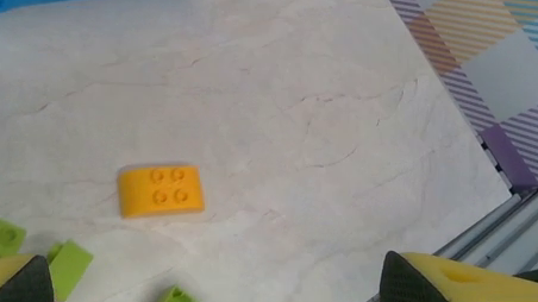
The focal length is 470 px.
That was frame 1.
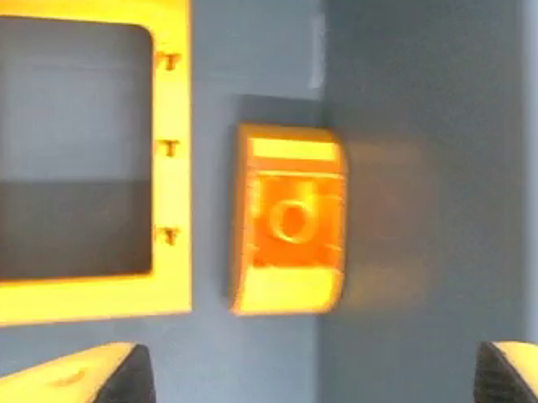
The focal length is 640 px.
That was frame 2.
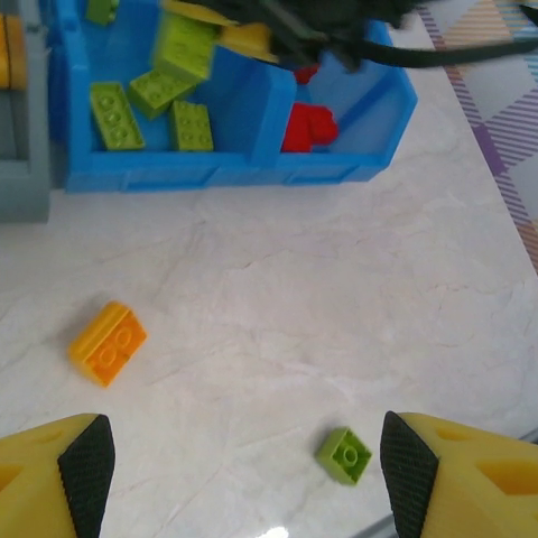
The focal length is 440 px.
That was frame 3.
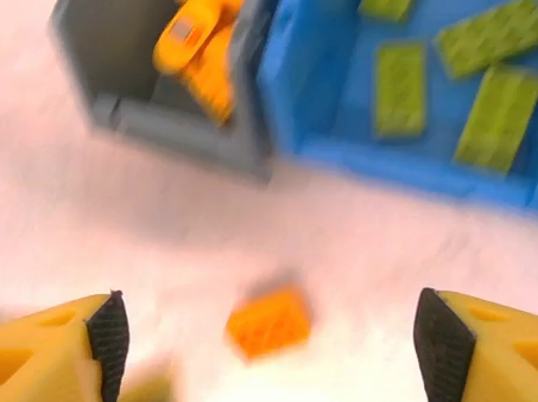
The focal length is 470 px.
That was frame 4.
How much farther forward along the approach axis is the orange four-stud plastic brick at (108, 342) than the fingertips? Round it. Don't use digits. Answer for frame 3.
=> seventeen centimetres
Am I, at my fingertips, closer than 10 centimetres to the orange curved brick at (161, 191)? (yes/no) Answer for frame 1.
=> no
